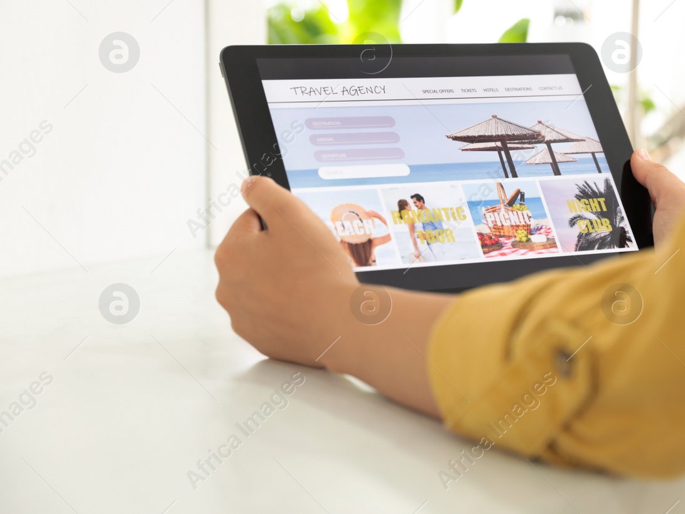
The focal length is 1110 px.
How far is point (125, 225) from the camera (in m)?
0.933
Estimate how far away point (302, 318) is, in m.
0.577
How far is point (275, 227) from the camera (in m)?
0.596
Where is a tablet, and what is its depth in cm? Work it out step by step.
Pixel: (446, 155)
Endpoints: (233, 107), (648, 197)
Apparent size = sqrt((648 - 233)**2 + (197 - 107)**2) = 425 px
Actual size ~ 26.5 cm
Distance from the camera = focal length * actual size / apparent size = 1110 * 26.5 / 425 = 69.2 cm
